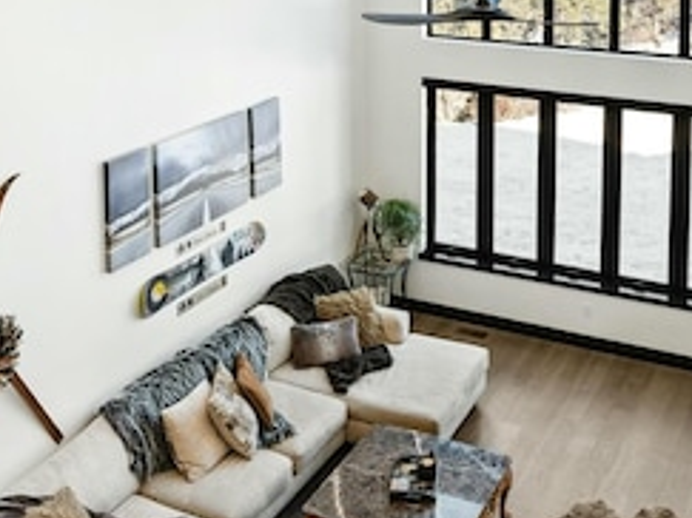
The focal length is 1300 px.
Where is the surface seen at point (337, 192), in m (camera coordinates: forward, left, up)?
(10.21, 0.07, 0.52)

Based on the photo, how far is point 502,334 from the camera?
10335 millimetres

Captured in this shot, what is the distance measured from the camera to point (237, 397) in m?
7.82

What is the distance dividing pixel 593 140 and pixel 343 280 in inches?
84.8

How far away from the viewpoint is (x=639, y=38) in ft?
30.8

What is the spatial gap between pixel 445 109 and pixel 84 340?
417 centimetres

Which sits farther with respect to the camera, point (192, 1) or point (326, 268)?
point (326, 268)

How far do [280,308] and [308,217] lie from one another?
42.7 inches

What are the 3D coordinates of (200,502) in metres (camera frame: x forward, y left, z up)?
(7.10, 0.81, -1.35)

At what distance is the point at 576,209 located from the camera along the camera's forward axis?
1000cm

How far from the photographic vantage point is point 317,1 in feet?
31.2

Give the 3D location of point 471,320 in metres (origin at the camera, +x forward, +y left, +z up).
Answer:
(10.51, -1.01, -0.50)

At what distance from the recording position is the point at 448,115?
33.7 ft

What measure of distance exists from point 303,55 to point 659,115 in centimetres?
260

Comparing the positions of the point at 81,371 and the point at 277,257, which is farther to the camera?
the point at 277,257

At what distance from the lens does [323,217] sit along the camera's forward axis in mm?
9994

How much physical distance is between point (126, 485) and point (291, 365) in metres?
1.97

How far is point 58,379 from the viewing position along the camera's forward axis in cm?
698

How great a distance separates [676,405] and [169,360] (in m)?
3.62

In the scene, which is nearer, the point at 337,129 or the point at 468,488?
the point at 468,488

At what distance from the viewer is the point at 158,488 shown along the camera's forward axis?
7213mm
